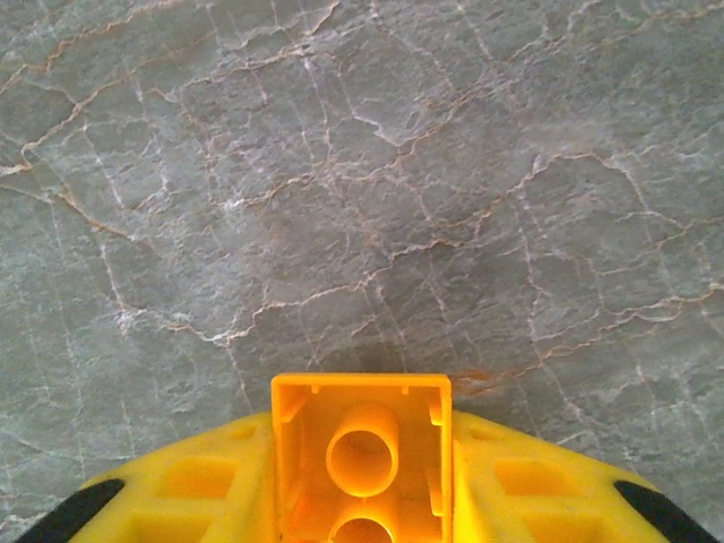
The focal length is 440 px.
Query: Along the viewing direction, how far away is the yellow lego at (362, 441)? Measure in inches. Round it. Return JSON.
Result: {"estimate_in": 4}
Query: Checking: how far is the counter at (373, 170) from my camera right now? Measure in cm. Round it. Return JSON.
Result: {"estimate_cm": 10}
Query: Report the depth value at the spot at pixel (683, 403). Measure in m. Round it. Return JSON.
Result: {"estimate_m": 0.09}
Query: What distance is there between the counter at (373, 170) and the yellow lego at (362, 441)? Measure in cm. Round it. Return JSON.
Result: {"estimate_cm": 6}
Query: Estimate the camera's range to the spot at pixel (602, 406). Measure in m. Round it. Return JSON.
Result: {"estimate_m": 0.09}
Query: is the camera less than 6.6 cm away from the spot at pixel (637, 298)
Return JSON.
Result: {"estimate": false}
